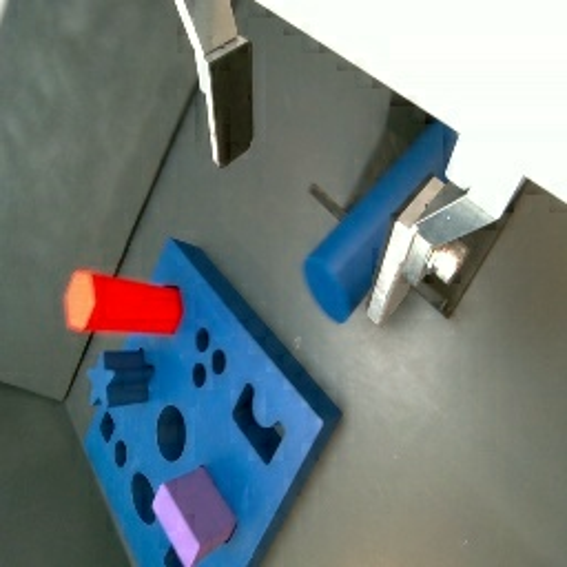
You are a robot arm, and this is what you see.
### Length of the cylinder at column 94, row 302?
10.4cm

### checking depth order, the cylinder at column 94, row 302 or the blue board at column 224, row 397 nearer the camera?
the cylinder

